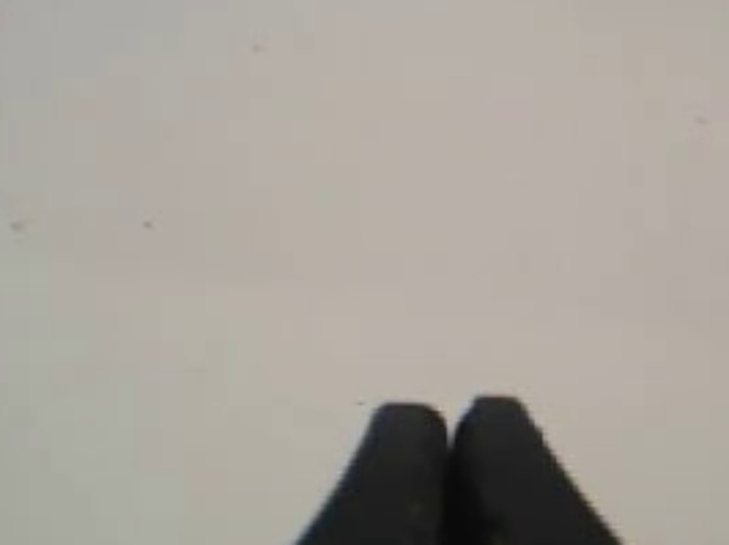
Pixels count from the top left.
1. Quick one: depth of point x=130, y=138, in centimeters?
50.0 centimeters.
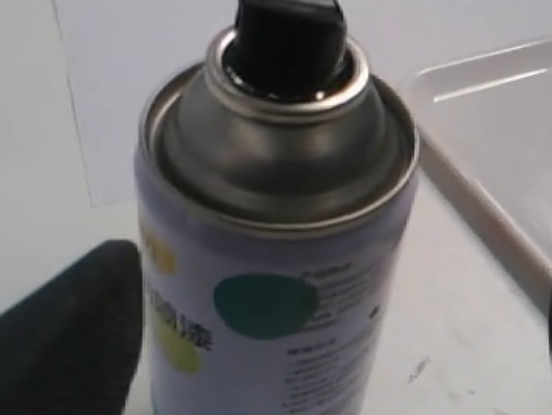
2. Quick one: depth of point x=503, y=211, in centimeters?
32.1 centimeters.
